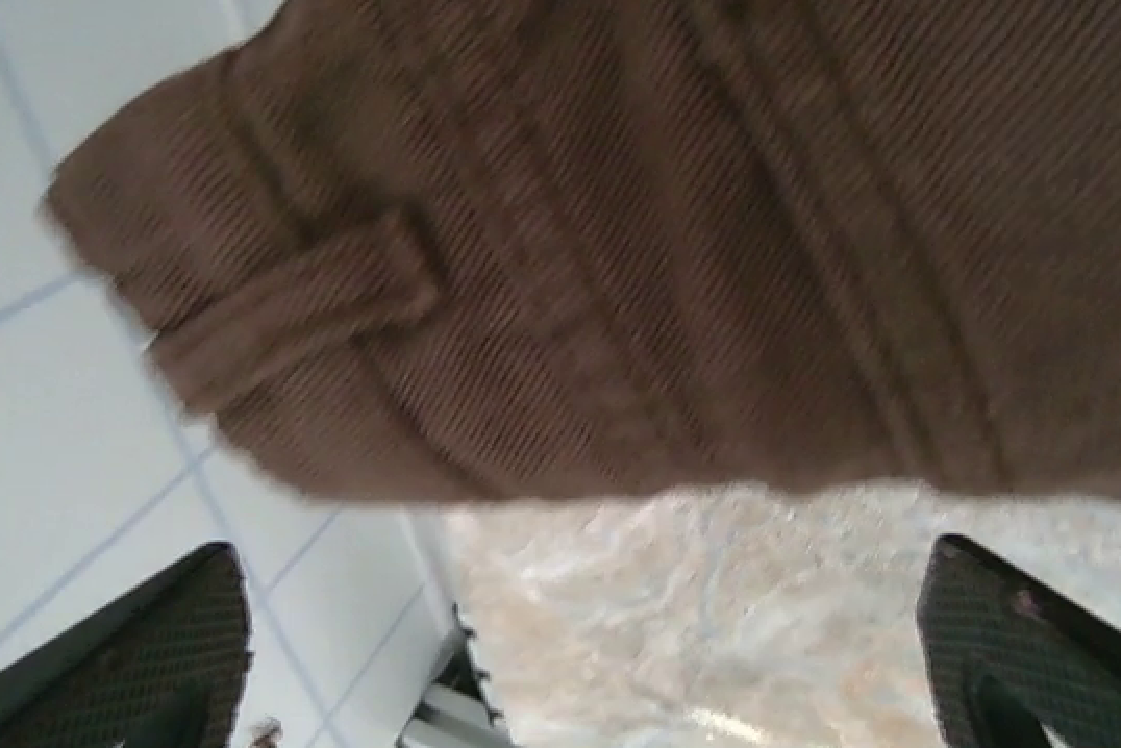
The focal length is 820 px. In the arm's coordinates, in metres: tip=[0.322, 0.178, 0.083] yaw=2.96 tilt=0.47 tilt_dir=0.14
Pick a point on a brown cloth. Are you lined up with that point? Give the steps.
Brown cloth: at (778, 140)
Going straight down, the gripper lands at: (647, 469)
Offset right in the picture ~ 0.011 m
Offset up in the picture ~ 0.046 m
Picture right, in the arm's axes = (cos(yaw), sin(yaw)) = (cos(2.96), sin(2.96)) = (-0.984, 0.181)
Picture up, in the arm's axes = (-sin(yaw), cos(yaw)) = (-0.181, -0.984)
Move = offset right * picture right + offset up * picture up = 0.011 * (-0.984, 0.181) + 0.046 * (-0.181, -0.984) = (-0.019, -0.043) m
New position = tip + move = (0.322, 0.178) + (-0.019, -0.043) = (0.303, 0.135) m
Length of the move = sqrt((-0.019)**2 + (-0.043)**2) = 0.047 m
Lined up (within 0.02 m)? 0.047 >= 0.02, so no
